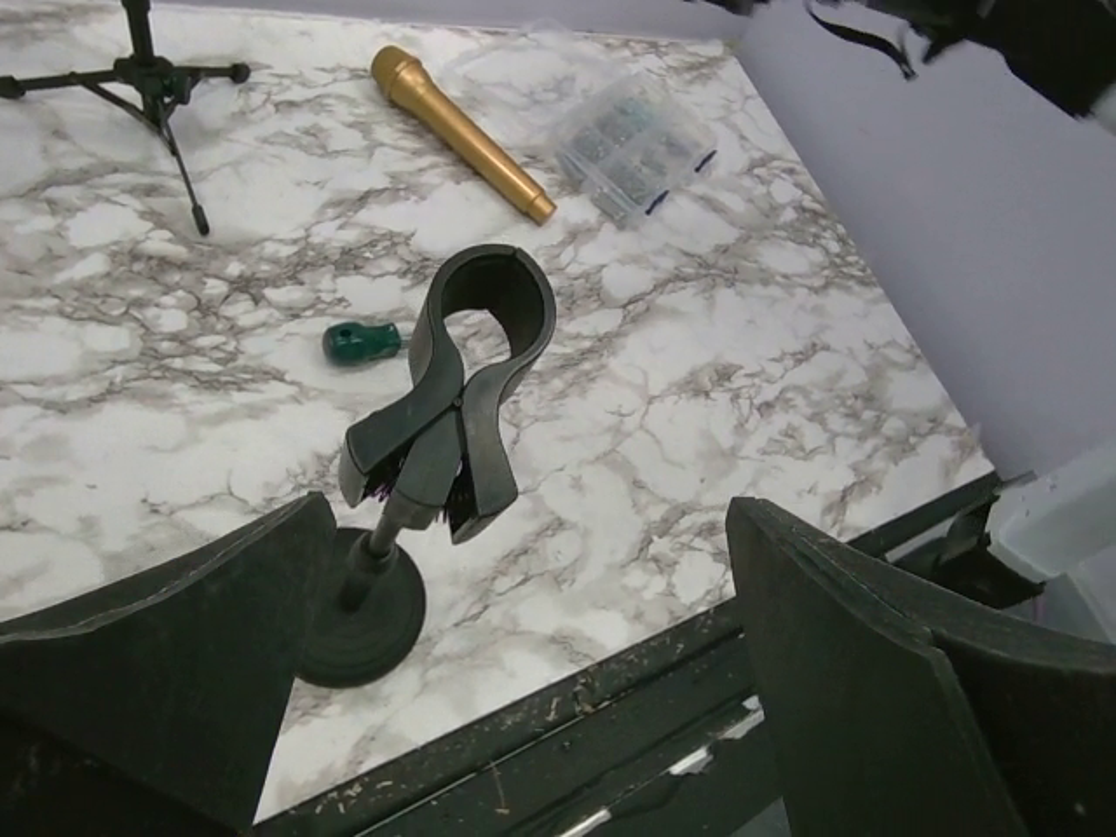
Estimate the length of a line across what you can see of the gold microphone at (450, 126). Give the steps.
Physical size ~ 23.3 cm
Edges: (377, 53), (544, 221)
Apparent size = sqrt((544 - 377)**2 + (221 - 53)**2) = 237 px
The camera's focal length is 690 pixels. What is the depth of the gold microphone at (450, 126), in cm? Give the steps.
Distance = focal length * physical size / apparent size = 690 * 23.3 / 237 = 67.8 cm
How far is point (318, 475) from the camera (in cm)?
51.3
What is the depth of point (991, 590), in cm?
55.4
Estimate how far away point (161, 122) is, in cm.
55.5
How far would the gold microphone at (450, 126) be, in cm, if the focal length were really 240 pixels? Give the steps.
Distance = focal length * physical size / apparent size = 240 * 23.3 / 237 = 23.6 cm
